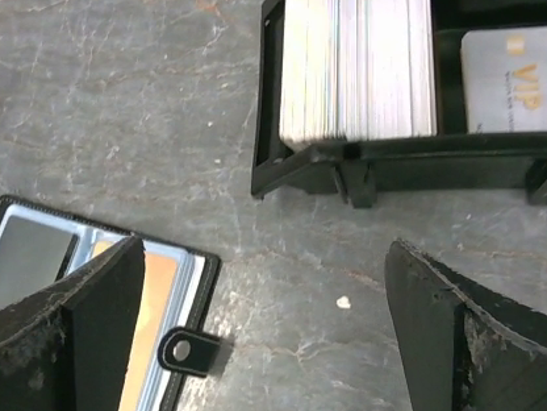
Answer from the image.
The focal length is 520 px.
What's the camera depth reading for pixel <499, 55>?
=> 0.284 meters
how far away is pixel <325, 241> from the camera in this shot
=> 0.286 meters
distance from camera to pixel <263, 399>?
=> 0.271 meters
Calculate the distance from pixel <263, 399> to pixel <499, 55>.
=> 0.226 meters
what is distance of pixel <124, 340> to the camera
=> 0.131 meters
